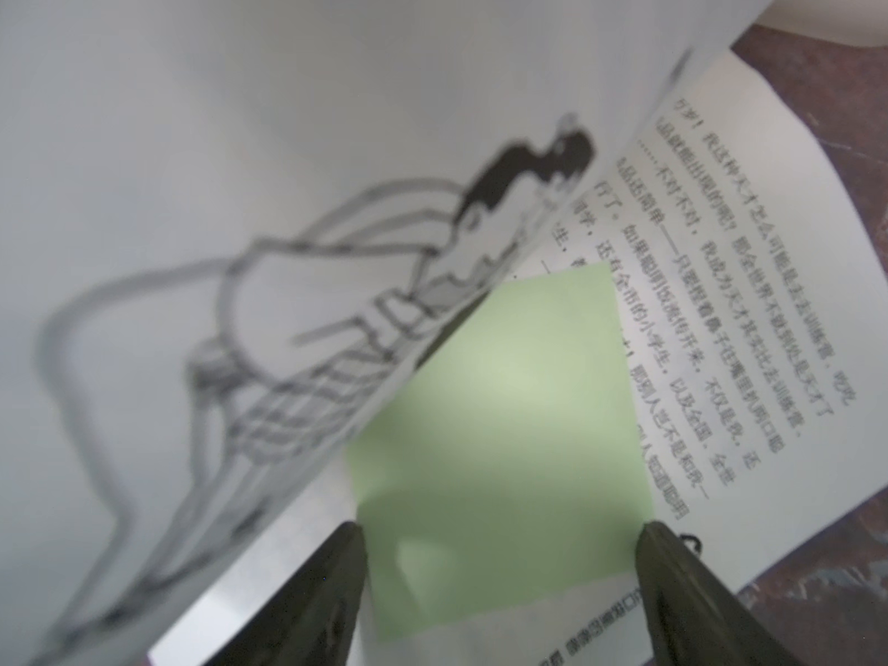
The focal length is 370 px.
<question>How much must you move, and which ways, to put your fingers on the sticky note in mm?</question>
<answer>right by 1 / up by 18 / forward by 15</answer>
